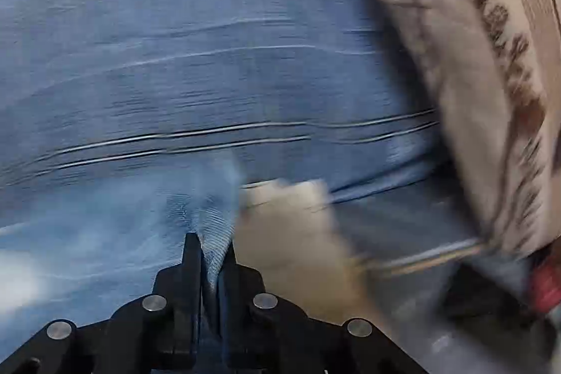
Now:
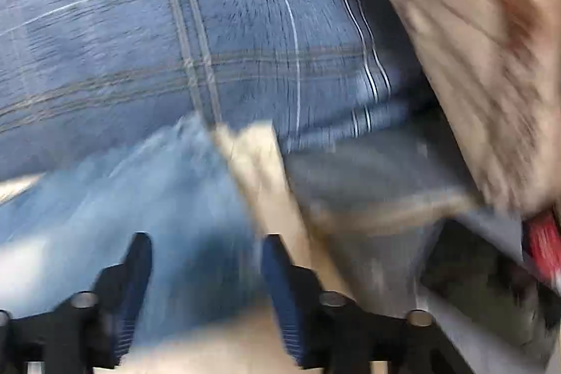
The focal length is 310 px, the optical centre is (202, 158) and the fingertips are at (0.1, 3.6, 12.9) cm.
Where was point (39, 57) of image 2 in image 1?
[115, 104]
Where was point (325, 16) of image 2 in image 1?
[368, 89]
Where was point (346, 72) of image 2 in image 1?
[382, 138]
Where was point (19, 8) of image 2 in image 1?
[98, 54]
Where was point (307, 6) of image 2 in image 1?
[354, 80]
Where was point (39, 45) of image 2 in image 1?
[116, 93]
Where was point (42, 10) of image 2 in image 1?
[121, 60]
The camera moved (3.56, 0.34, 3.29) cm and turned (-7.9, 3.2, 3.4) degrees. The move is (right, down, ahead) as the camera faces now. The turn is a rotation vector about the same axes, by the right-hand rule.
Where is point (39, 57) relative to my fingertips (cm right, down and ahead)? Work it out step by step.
Same point in image 1: (115, 104)
Lens distortion: too large to triangulate
Depth by eye ≈ 20.9 cm
Right of the camera ≈ -12.8 cm
Down from the camera ≈ -7.9 cm
From the fingertips = (right, down, depth) - fingertips = (-12.8, -7.9, 20.9) - (0.1, 3.6, 12.9) = (-12.9, -11.5, 8.0) cm
Between the fingers? no
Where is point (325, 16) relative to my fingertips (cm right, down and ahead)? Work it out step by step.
Same point in image 1: (368, 89)
Lens distortion: too large to triangulate
Depth by eye ≈ 20.0 cm
Right of the camera ≈ 9.1 cm
Down from the camera ≈ -10.6 cm
From the fingertips = (right, down, depth) - fingertips = (9.1, -10.6, 20.0) - (0.1, 3.6, 12.9) = (9.0, -14.2, 7.1) cm
Between the fingers? no
